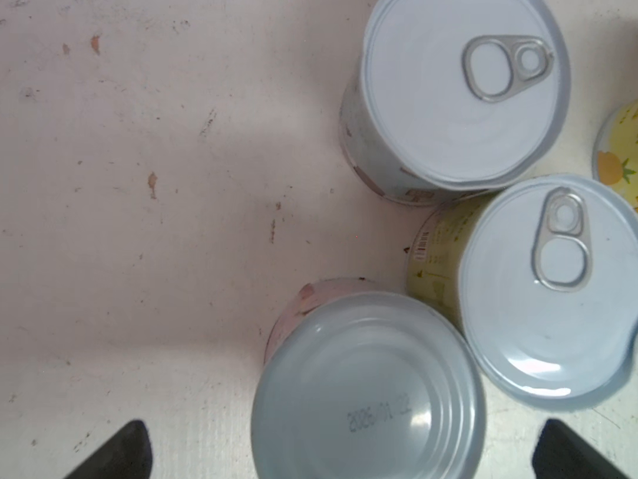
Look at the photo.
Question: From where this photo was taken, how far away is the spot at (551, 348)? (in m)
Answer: About 0.131 meters from the camera.

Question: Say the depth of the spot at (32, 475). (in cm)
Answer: About 17.8 centimeters from the camera.

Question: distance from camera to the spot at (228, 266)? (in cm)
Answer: Close to 18.3 centimeters.

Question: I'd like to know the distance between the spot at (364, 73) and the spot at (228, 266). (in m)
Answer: About 0.100 meters, straight-line.

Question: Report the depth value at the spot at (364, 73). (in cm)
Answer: The camera is 12.8 centimeters from the spot at (364, 73).

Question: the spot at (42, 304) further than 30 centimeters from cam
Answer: no

